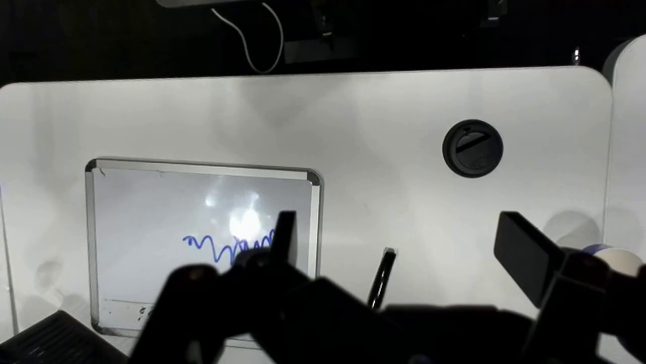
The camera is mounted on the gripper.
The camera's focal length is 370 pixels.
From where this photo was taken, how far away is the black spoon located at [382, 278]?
approx. 54.4 cm
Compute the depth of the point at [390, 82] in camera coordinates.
approx. 51.3 cm
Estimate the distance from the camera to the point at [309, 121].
approx. 52.8 cm
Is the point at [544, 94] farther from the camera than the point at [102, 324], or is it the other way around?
the point at [102, 324]
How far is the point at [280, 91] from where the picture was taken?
approx. 52.6 cm
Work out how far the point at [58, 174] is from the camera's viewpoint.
approx. 57.0 cm
